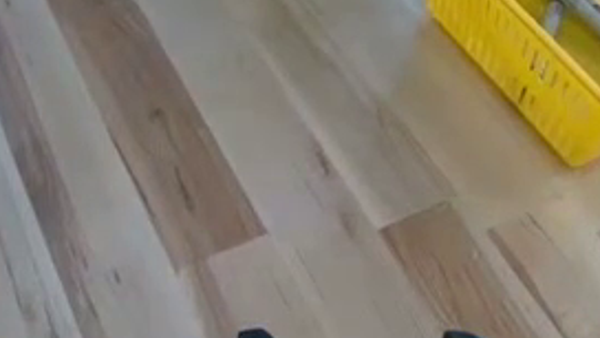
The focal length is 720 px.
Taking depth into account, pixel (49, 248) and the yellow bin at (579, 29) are 29.6 cm apart.
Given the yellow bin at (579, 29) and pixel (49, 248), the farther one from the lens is the yellow bin at (579, 29).
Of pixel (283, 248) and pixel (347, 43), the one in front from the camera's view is pixel (283, 248).
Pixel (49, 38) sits 37.6 cm from the camera.
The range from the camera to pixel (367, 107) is 36.1 cm.
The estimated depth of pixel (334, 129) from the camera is 35.1 cm.
